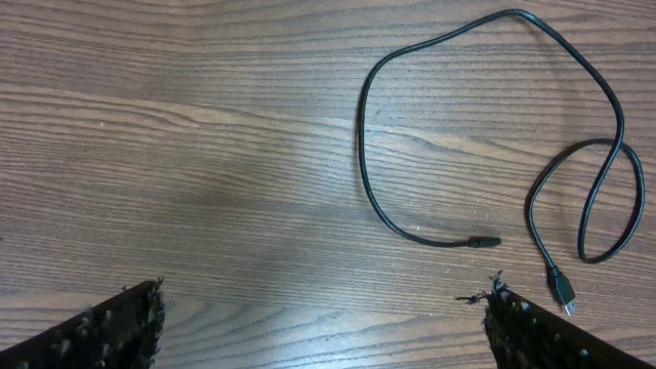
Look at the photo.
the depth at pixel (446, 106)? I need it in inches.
The depth is 11.3 inches.
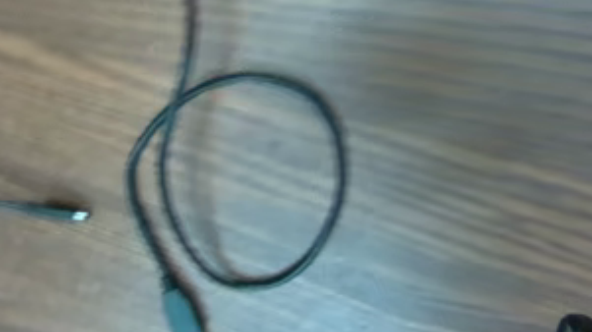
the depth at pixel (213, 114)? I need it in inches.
The depth is 12.6 inches.
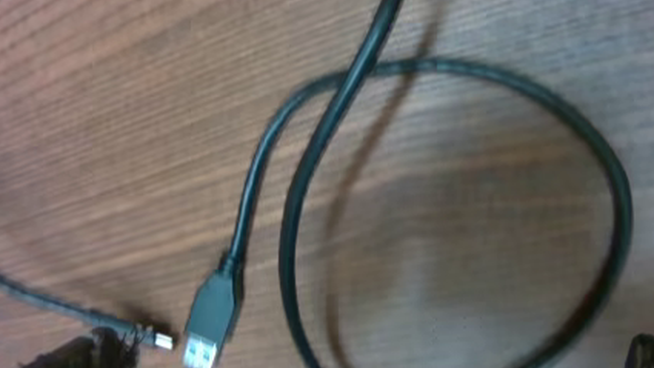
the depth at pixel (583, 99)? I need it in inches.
The depth is 5.6 inches.
